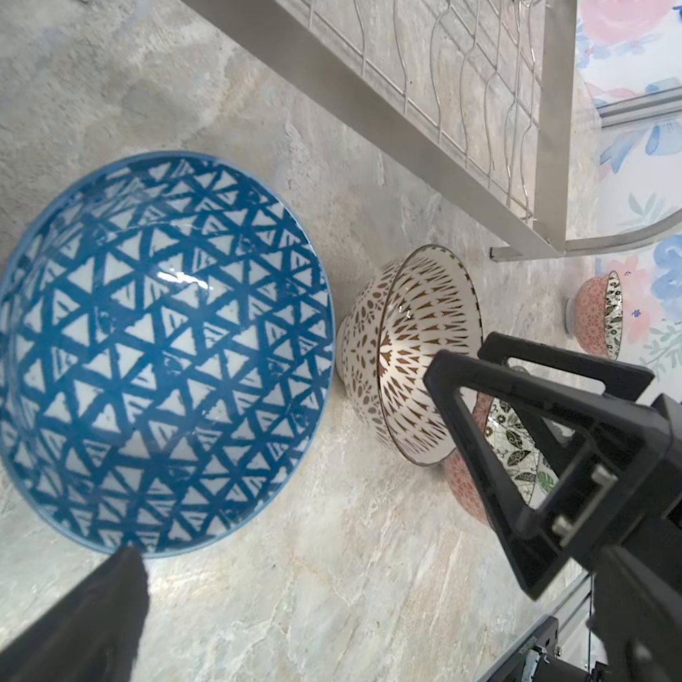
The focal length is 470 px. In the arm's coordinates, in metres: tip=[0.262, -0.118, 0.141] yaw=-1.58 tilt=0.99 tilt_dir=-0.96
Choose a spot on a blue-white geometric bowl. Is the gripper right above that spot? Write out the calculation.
Blue-white geometric bowl: at (160, 353)
Going straight down, the gripper lands at: (127, 470)
Offset right in the image: about 0.020 m
Offset up in the image: about 0.036 m
Image right, in the arm's axes = (cos(yaw), sin(yaw)) = (cos(-1.58), sin(-1.58)) = (-0.009, -1.000)
Image up, in the arm's axes = (-sin(yaw), cos(yaw)) = (1.000, -0.009)
Move = offset right * image right + offset up * image up = 0.020 * (-0.009, -1.000) + 0.036 * (1.000, -0.009) = (0.036, -0.020) m
Target = tip + move = (0.262, -0.118) + (0.036, -0.020) = (0.298, -0.138) m
Distance to move = sqrt(0.036^2 + (-0.020)^2) = 0.041 m
Lined up (within 0.02 m)? 0.041 >= 0.02, so no
